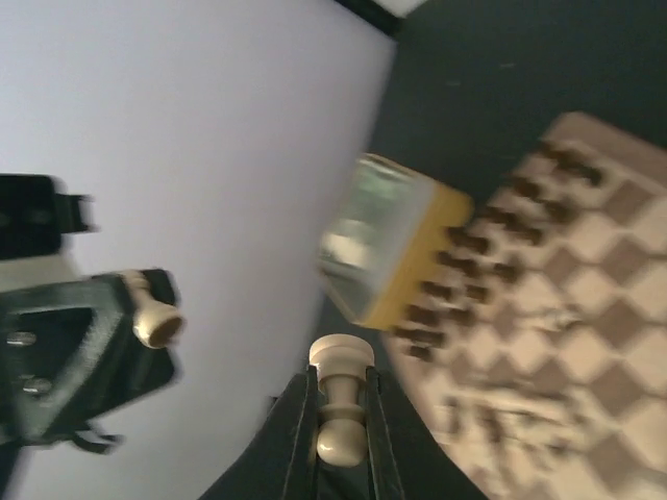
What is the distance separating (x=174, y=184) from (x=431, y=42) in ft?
1.467

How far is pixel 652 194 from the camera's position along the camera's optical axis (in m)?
0.267

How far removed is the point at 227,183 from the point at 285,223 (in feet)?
0.390

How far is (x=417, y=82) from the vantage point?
0.607 metres

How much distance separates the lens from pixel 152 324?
0.144m

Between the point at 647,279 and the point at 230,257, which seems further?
the point at 230,257

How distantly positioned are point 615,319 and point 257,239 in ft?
1.762

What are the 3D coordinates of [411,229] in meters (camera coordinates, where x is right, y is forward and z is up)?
(0.104, 0.521, 0.027)

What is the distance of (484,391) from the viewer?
334mm

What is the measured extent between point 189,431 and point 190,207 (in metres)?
0.369

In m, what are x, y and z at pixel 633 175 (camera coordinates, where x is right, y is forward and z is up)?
(0.211, 0.280, 0.053)

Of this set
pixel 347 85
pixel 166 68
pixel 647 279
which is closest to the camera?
pixel 647 279

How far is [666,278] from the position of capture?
24.7 centimetres

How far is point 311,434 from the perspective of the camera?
66 mm

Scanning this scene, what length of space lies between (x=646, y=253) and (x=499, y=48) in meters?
0.319

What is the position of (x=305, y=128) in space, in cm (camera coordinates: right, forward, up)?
(-4.2, 72.4, 21.8)

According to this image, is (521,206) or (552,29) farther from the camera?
(552,29)

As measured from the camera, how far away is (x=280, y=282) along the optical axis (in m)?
0.723

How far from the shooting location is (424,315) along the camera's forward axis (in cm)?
39.5

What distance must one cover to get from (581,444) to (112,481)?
0.657m

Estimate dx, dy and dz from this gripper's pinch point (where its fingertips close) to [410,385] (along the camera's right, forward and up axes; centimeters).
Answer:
(7.9, 31.5, -10.3)

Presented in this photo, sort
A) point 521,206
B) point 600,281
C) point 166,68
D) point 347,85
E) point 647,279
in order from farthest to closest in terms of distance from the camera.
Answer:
point 347,85 > point 166,68 > point 521,206 > point 600,281 > point 647,279

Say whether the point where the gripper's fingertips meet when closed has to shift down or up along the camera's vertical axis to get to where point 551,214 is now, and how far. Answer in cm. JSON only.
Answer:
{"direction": "up", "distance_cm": 6.1}

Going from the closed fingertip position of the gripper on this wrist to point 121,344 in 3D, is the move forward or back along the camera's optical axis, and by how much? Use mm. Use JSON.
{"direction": "forward", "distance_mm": 59}

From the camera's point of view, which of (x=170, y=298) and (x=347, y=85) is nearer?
(x=170, y=298)

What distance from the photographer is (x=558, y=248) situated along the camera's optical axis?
31.3 centimetres

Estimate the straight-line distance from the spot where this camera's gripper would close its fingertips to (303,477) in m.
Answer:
0.039
